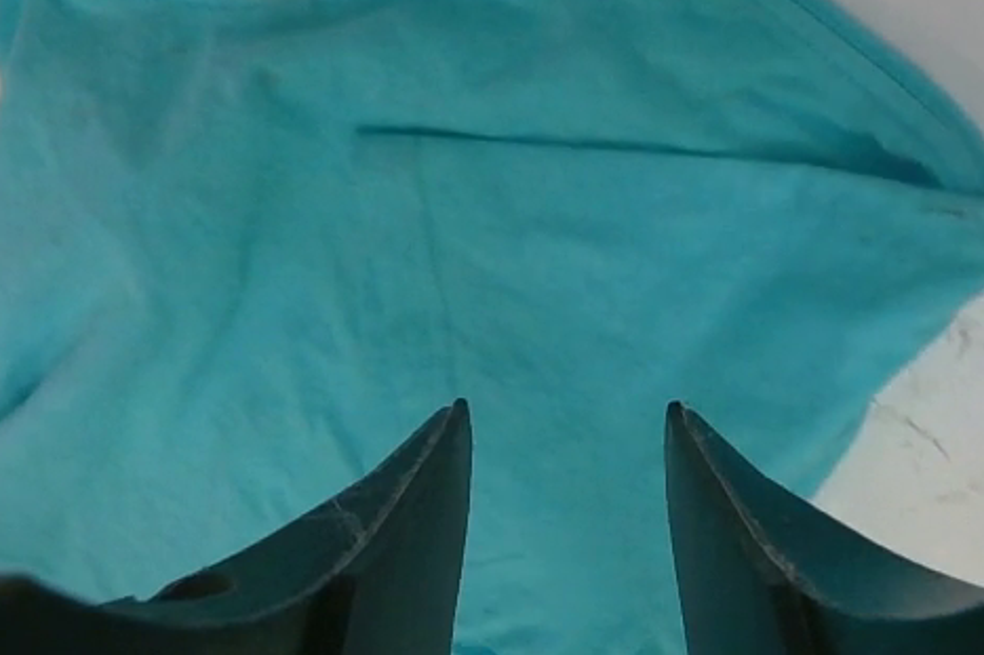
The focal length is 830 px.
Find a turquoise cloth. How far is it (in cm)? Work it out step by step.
Position in the image: (517, 142)
Opposite edges: (3, 89), (832, 466)
Size in the image = sqrt((832 - 3)^2 + (466 - 89)^2) = 911 px
True size: about 25.1 cm
Distance from the camera = focal length * true size / size in the image = 830 * 25.1 / 911 = 22.9 cm
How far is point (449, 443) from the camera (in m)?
0.127
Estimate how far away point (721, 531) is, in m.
0.097
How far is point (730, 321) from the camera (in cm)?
21.5
